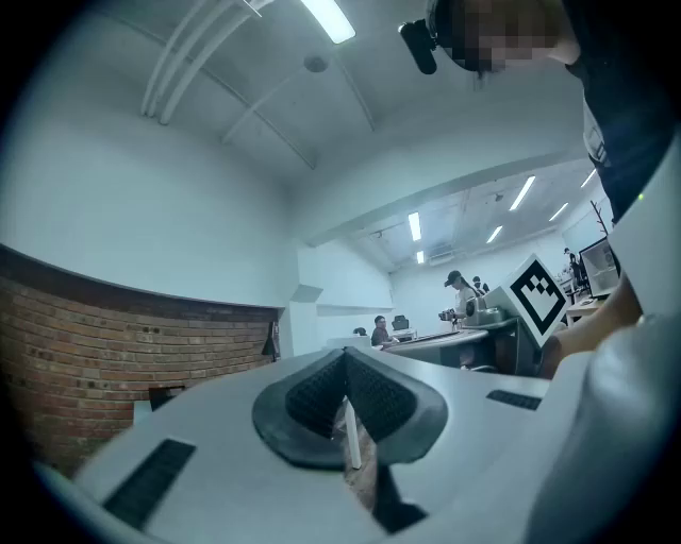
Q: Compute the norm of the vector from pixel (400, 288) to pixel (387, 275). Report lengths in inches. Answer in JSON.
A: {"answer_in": 24.9}
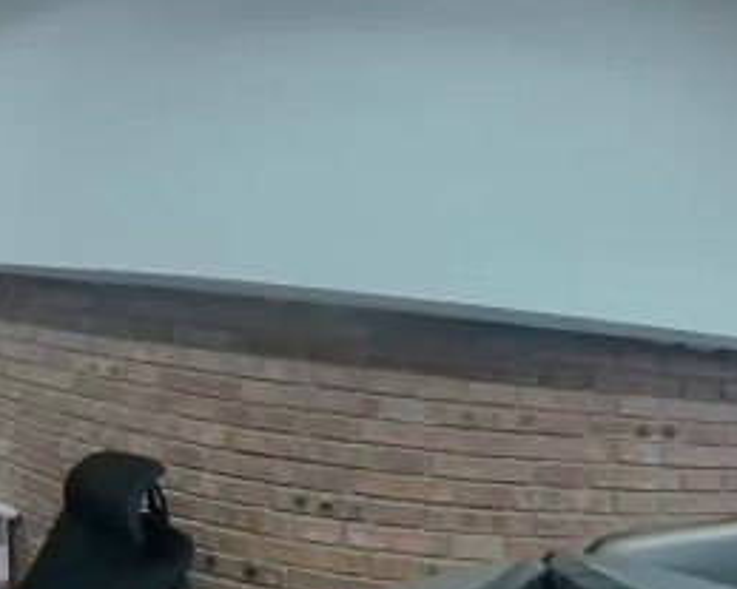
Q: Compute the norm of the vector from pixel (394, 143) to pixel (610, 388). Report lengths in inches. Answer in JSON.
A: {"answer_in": 32.4}
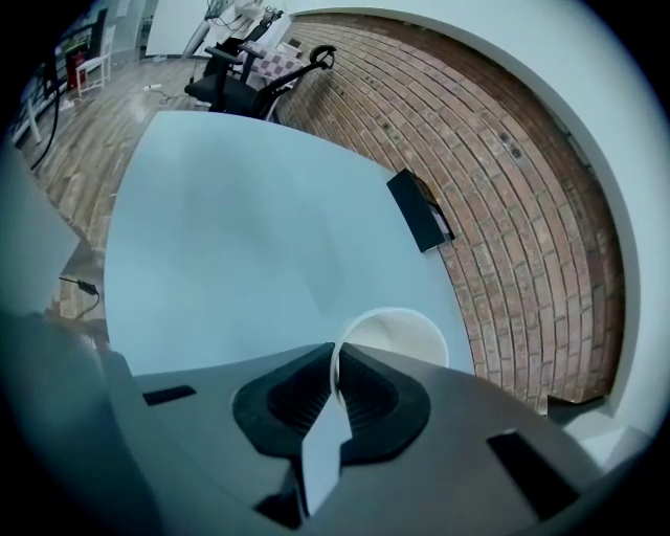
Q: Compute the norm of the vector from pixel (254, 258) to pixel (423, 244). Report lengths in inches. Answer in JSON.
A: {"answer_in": 17.0}
